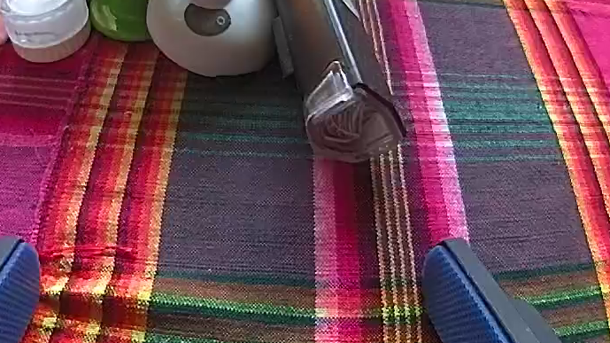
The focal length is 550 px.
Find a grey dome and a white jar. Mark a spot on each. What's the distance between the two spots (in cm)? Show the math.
Grey dome: pixel (212, 29), depth ≈ 15.0 cm
White jar: pixel (45, 14), depth ≈ 15.4 cm
Offset in the image plane ≈ 5.0 cm
Depth offset = 15.4 - 15.0 = 0.4 cm
Straight-line distance = √(offset in the image plane² + depth offset²) = √(5.0² + 0.4²) = 5.0 cm
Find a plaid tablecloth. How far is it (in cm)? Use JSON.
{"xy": [230, 214], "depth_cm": 12.8}
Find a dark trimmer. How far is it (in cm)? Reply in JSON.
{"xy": [333, 54], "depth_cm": 13.0}
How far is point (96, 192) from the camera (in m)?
0.13
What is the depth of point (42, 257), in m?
0.12
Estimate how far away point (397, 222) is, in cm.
12.5
